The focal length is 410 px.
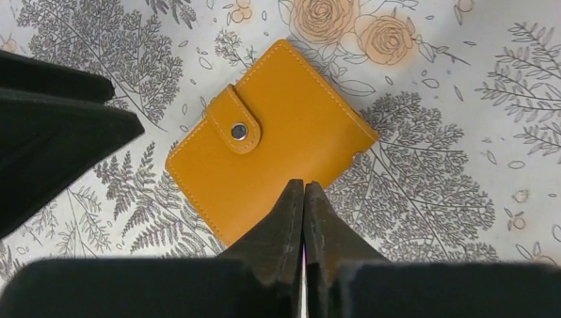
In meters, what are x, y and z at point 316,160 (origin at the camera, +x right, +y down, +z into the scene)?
(0.020, 0.001, 0.215)

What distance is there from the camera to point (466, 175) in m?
0.21

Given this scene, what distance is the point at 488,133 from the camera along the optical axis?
20.1 cm

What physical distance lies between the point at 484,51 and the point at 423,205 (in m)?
0.09

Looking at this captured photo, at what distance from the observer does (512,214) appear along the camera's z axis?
19.9cm

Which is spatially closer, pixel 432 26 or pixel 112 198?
pixel 432 26

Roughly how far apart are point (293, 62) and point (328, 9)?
0.04 metres

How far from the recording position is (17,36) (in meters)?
0.31

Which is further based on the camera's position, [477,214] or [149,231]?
[149,231]

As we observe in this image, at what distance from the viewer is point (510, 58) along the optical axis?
0.20 m

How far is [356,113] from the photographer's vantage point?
20.9 centimetres

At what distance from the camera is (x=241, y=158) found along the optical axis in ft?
0.75

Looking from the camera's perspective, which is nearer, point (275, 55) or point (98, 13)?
point (275, 55)

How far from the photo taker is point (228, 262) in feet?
0.11

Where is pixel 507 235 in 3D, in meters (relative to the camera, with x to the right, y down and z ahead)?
(0.116, 0.039, 0.201)

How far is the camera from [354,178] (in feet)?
0.74

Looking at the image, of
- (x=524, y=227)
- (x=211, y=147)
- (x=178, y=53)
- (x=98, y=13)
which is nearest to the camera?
(x=524, y=227)

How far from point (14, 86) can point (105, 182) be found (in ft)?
0.34

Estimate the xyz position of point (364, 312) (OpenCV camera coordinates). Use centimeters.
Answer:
(0.6, 1.2, 3.1)

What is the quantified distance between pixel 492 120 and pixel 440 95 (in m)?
0.03

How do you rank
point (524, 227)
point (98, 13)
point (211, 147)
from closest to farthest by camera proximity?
1. point (524, 227)
2. point (211, 147)
3. point (98, 13)

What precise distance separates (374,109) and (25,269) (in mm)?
202

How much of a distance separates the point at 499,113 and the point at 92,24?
0.27 m
